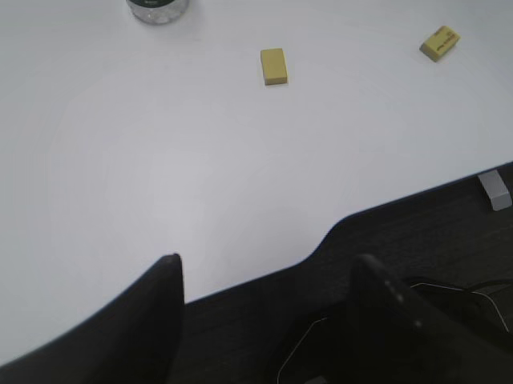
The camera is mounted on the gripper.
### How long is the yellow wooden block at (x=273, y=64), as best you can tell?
About 3.4 cm.

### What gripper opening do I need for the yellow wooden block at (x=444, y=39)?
roughly 2.1 cm

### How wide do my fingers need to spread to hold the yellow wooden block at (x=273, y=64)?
Around 2.0 cm across.

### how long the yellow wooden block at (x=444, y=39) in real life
Estimated 3.3 cm.

